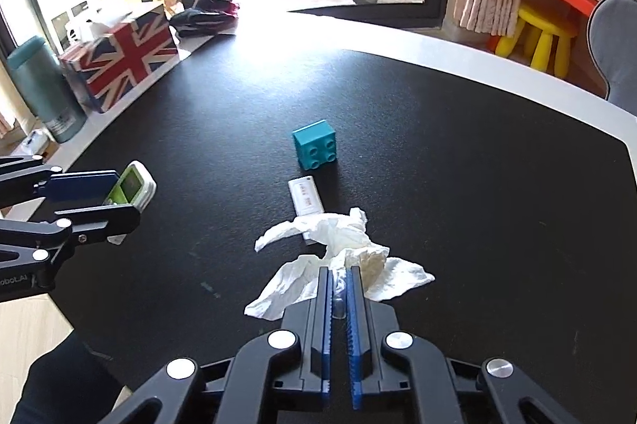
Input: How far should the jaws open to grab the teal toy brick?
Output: around 3.2 cm
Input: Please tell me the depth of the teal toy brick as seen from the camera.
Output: around 25.7 cm
